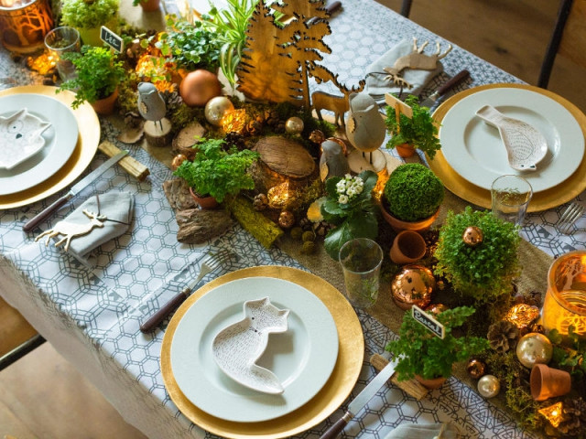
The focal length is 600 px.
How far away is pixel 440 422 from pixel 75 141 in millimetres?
1135

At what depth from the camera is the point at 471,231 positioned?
3.79 feet

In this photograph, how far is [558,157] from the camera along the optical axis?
1417 mm

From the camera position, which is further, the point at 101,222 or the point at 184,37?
the point at 184,37

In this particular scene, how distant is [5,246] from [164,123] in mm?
510

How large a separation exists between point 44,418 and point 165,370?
1.17 meters

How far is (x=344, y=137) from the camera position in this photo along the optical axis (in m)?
1.55

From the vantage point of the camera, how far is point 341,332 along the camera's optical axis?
4.06 feet

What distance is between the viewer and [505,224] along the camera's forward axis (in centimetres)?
117

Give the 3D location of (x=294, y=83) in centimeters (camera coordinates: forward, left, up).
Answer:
(155, 0, 35)

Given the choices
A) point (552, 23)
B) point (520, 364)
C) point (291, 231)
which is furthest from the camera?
point (552, 23)

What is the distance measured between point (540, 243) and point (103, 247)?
1014mm

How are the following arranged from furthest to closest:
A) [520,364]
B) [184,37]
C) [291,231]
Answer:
[184,37], [291,231], [520,364]

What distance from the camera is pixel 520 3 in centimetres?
321

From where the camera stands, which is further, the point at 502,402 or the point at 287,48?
the point at 287,48

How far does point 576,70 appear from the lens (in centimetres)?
294

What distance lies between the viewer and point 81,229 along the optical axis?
142 centimetres

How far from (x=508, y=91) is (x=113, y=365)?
1165mm

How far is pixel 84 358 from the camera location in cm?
147

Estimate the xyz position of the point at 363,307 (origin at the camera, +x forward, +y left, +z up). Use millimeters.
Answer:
(1292, -150, -189)

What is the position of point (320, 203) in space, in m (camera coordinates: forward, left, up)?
(1.37, -0.06, 0.04)

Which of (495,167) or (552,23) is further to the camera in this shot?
(552,23)

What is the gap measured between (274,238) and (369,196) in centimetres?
25
